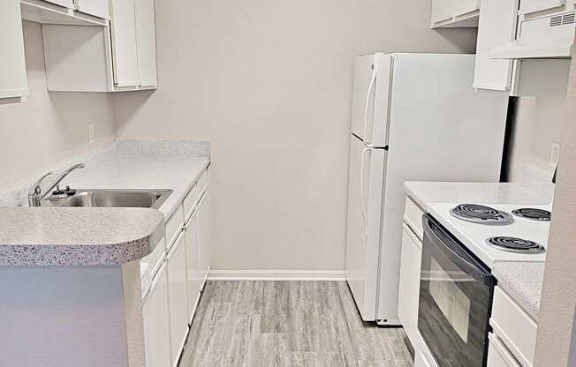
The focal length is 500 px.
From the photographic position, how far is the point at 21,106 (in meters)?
2.27

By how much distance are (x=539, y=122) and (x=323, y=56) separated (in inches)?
57.8

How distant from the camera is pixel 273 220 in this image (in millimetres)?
3693

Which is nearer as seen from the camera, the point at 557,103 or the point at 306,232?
the point at 557,103

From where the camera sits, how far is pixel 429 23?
3.40 m

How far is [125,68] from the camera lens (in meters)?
2.69

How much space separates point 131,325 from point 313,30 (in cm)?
269

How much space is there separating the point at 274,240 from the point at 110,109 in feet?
4.85

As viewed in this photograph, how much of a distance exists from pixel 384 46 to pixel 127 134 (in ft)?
6.22

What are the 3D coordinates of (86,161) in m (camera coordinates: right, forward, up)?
(-1.18, 2.95, 0.13)

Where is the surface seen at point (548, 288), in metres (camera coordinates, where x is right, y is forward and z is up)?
(0.52, 1.01, -0.21)

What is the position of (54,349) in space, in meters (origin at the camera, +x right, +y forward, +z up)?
(-0.55, 1.18, -0.39)

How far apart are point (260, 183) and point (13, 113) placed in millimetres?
1776

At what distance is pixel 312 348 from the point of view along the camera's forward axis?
284 centimetres

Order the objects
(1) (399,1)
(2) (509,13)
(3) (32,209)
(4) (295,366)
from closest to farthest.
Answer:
(3) (32,209), (2) (509,13), (4) (295,366), (1) (399,1)

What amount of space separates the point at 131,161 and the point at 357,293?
5.70 ft

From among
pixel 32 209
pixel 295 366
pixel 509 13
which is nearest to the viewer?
pixel 32 209

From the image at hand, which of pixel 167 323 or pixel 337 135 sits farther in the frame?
pixel 337 135

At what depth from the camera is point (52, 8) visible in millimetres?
1801

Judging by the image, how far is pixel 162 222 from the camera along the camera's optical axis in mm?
1262

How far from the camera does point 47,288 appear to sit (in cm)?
114

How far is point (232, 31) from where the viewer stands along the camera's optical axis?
3.43m
